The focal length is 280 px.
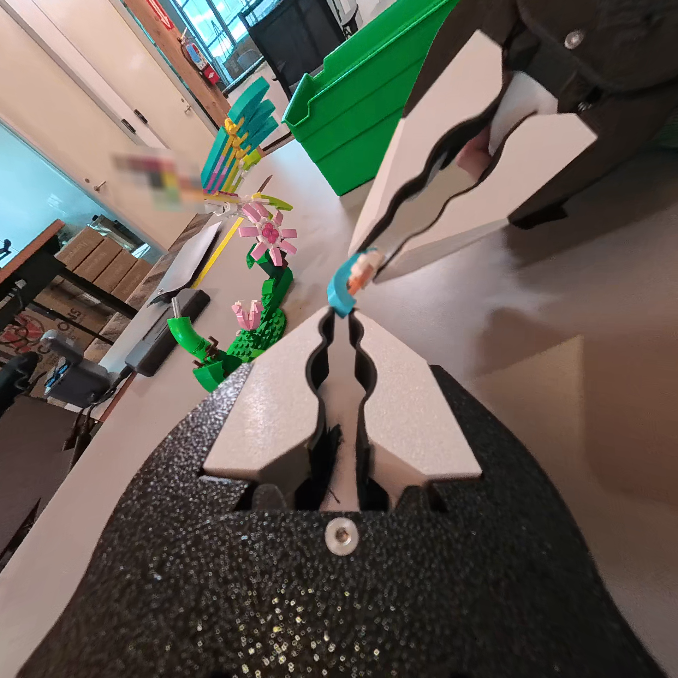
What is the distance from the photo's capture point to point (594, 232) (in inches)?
6.57

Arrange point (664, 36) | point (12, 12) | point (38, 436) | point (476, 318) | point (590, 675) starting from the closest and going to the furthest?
point (590, 675), point (664, 36), point (476, 318), point (38, 436), point (12, 12)

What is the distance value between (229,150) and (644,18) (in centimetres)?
21.9

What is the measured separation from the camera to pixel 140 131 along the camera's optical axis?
11.474ft

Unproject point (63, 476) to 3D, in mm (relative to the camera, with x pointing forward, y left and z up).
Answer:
(345, 334, -167)

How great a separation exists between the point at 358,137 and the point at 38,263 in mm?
1601

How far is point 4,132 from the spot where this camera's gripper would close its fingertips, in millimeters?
4481

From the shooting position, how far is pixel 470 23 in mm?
116

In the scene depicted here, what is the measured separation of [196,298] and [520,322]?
371 mm

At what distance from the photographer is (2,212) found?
8.748 ft

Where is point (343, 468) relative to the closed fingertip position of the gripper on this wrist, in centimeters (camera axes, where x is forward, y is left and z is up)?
(1.3, -0.3, -9.0)

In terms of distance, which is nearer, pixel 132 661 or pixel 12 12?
pixel 132 661

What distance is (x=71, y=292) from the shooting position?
314.9cm

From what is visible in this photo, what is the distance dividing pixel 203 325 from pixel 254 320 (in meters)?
0.152

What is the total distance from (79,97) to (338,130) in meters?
4.633

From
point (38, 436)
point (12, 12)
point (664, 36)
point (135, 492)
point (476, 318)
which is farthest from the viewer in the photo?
point (12, 12)

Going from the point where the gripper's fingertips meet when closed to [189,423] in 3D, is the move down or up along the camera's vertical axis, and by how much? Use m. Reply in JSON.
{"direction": "down", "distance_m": 0.037}

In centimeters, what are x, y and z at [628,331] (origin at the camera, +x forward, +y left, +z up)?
(13.2, -13.4, 0.4)

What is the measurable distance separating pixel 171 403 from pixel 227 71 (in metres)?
5.962

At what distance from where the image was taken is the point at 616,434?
0.376ft

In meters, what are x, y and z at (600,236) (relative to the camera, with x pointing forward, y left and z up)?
(0.163, -0.151, 0.059)

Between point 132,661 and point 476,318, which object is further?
point 476,318

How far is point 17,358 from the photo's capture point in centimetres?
168.5

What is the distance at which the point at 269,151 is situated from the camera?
159.77 inches

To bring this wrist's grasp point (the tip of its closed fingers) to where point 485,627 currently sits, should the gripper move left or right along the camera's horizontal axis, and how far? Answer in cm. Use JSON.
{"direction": "right", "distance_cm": 2.1}

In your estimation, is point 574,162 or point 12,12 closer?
point 574,162

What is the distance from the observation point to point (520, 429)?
13.2 cm
